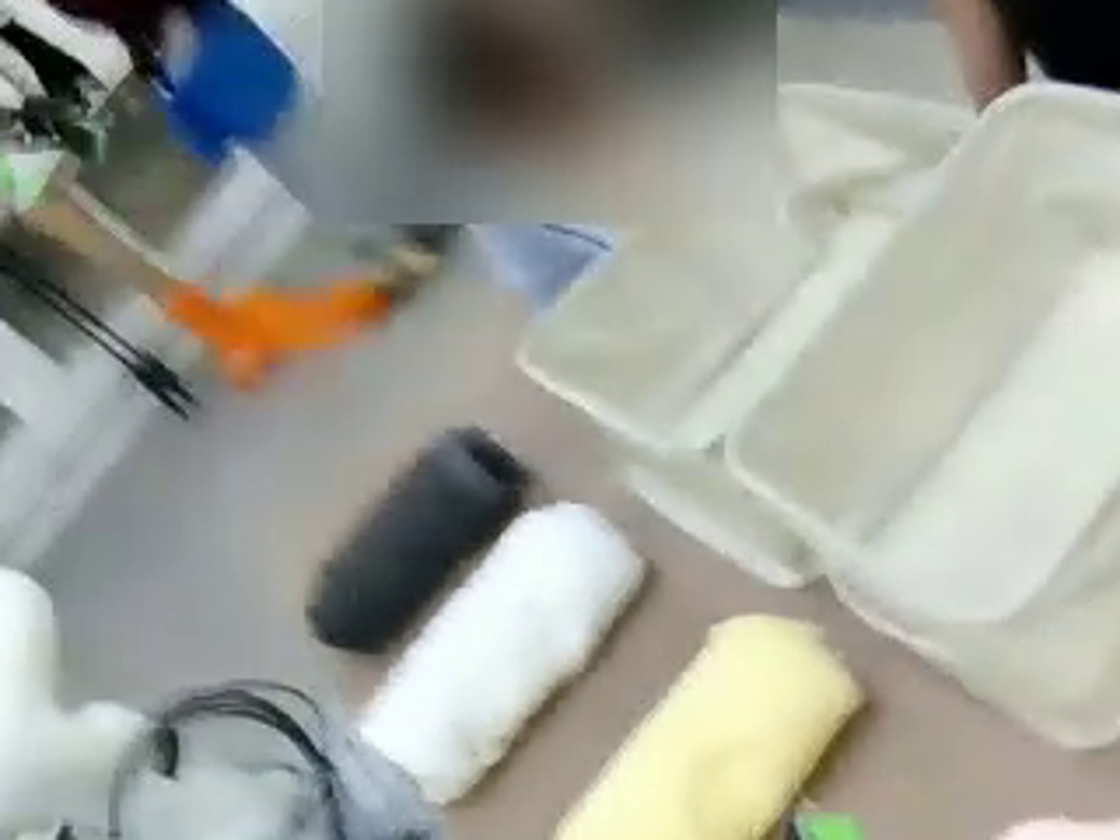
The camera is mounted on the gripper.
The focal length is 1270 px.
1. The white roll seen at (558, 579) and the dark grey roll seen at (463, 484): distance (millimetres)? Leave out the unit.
182
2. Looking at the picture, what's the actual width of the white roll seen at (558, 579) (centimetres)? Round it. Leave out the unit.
9
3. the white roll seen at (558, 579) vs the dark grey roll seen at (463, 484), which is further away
dark grey roll
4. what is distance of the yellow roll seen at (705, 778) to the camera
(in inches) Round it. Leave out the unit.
25
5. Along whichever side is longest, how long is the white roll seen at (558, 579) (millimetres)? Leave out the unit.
205
